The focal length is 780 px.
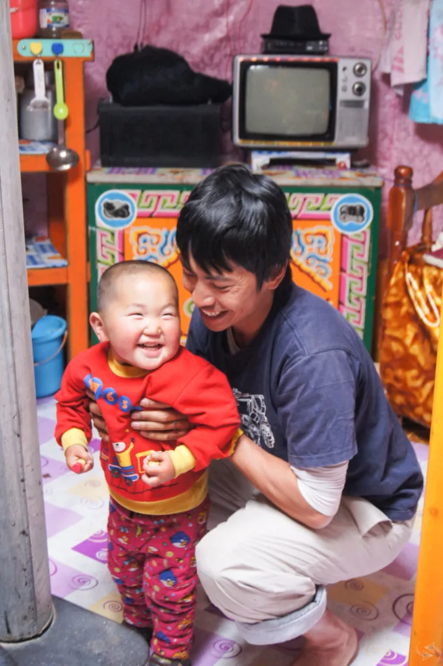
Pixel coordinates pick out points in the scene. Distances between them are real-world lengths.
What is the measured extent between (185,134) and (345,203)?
62 centimetres

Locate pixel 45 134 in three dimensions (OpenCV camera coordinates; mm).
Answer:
(-612, -690, 2723)

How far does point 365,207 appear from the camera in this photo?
2709 mm

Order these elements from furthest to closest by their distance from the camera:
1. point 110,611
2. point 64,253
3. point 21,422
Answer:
point 64,253
point 110,611
point 21,422

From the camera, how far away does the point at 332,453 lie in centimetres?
123

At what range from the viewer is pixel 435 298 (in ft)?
7.38

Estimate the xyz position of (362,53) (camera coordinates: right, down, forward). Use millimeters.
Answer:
(560, -1112, 3102)

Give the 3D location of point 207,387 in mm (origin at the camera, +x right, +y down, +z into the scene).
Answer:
(-22, 90, 1278)

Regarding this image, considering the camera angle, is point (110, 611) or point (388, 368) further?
point (388, 368)

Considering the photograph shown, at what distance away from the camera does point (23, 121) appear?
273 centimetres

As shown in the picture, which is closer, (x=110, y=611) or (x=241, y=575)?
(x=241, y=575)

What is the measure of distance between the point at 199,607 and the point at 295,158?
1733mm

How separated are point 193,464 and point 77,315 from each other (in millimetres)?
1658

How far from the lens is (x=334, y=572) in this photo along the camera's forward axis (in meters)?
1.39

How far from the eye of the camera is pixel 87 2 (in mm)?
2953

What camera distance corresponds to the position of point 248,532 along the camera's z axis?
1.34 meters

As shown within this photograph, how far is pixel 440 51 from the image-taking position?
2.66 m

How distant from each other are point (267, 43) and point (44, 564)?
2.04 meters

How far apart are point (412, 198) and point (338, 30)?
110 centimetres

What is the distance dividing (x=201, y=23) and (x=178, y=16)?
94 millimetres

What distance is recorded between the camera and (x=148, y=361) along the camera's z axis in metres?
1.28

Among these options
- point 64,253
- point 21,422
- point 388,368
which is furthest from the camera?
point 64,253

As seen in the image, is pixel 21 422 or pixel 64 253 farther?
pixel 64 253
